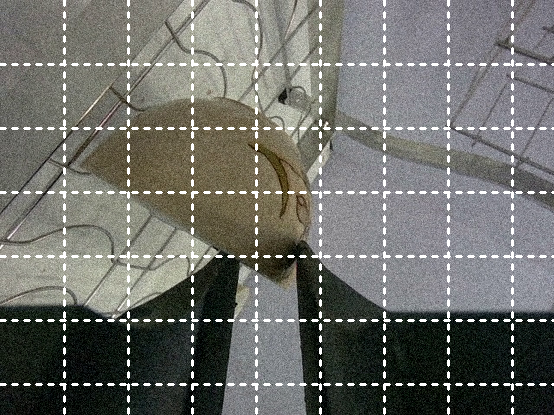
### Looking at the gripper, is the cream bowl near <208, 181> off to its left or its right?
left

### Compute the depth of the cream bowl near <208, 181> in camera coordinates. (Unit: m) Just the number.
0.12

